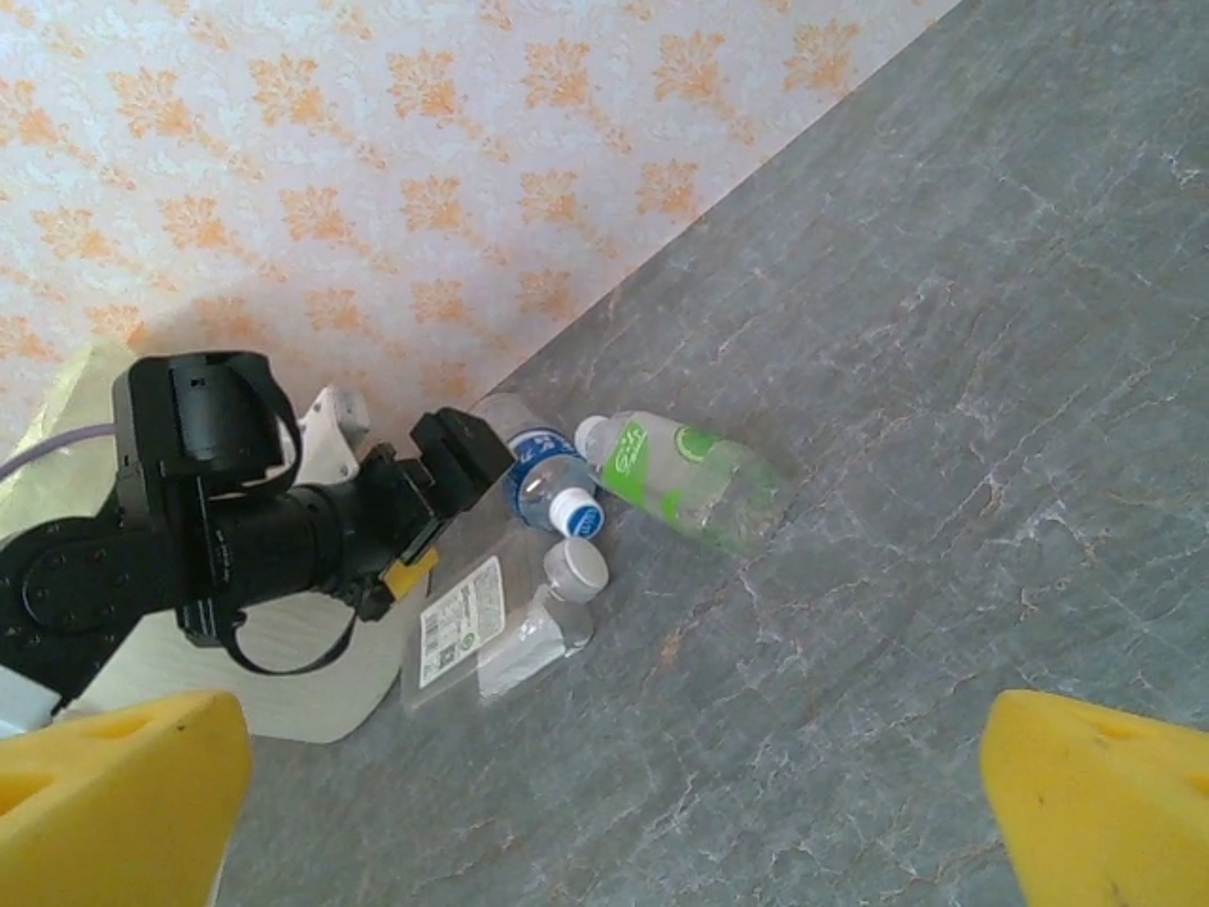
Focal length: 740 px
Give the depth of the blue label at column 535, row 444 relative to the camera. 514 mm.
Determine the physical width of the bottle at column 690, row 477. 53 mm.
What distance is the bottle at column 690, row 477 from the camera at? 394 mm.
